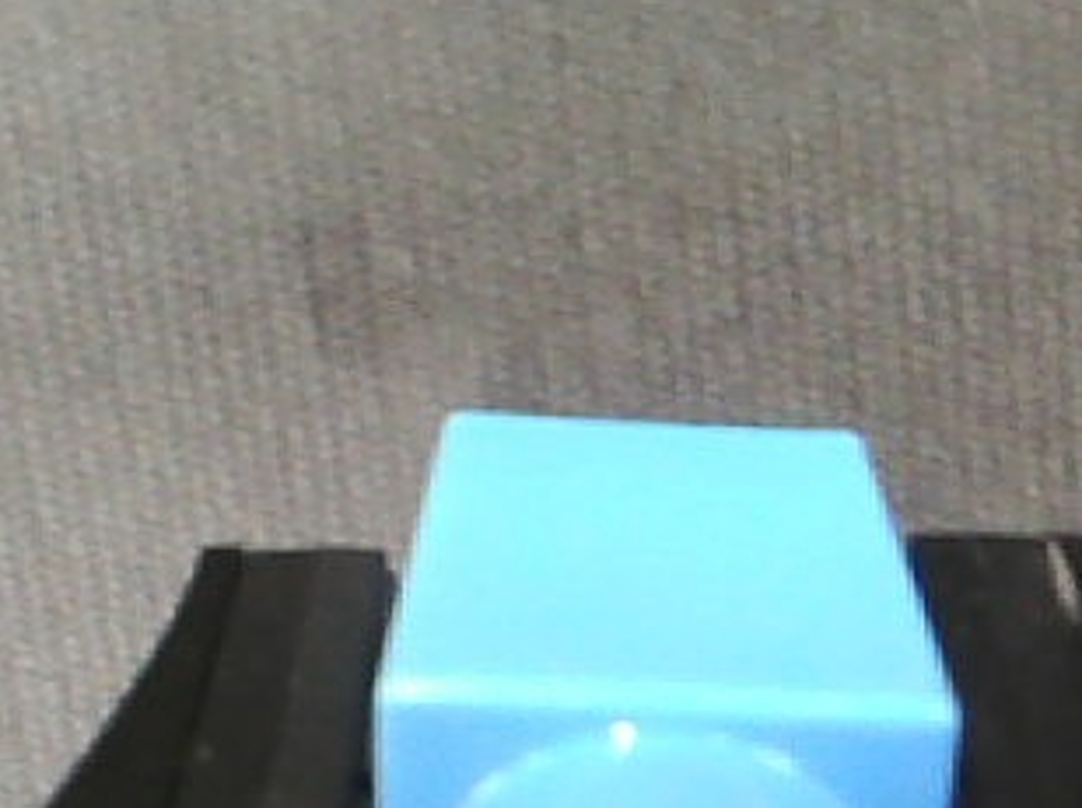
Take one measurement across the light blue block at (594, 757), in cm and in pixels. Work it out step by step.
Physical span ≈ 2.8 cm
Opposite edges: (376, 757), (954, 757)
Span in the image = 954 - 376 = 578 px
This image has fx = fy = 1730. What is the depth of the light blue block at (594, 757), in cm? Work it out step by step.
Depth = focal length * physical span / span in the image = 1730 * 2.8 / 578 = 8.4 cm
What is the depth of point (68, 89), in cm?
16.2
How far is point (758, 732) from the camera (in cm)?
8.5
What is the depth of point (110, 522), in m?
0.170
